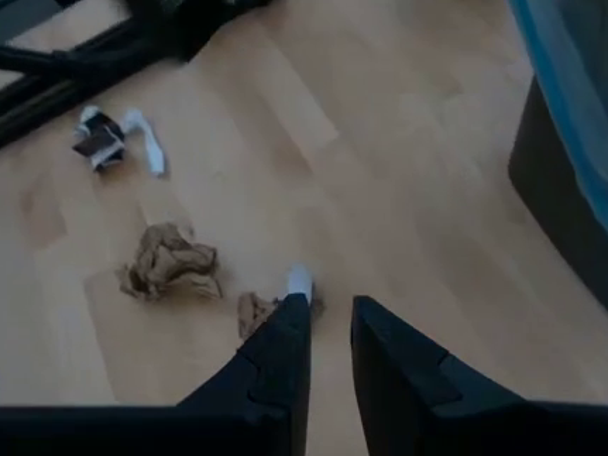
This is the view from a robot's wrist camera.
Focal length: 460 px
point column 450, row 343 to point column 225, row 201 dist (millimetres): 258
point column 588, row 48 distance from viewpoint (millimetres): 238
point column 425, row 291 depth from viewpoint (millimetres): 391
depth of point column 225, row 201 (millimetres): 467
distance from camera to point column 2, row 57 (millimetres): 478
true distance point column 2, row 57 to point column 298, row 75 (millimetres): 328
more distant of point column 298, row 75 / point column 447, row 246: point column 298, row 75
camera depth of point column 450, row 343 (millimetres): 372
